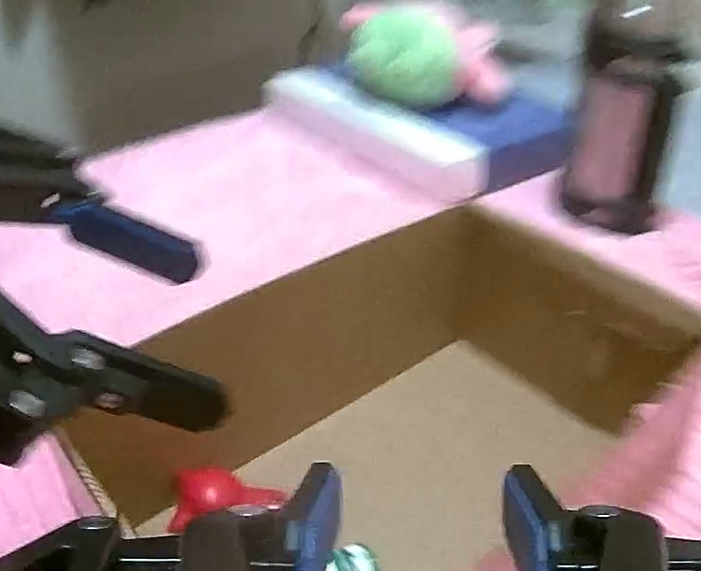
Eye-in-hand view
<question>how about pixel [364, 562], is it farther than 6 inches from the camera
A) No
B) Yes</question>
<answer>B</answer>
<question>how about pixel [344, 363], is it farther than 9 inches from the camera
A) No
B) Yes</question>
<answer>B</answer>
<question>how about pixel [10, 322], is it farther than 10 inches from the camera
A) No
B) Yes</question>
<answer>A</answer>
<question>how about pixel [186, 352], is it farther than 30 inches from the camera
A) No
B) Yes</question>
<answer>A</answer>
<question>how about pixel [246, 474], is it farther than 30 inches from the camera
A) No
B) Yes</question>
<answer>A</answer>
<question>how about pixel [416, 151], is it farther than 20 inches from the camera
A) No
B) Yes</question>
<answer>B</answer>
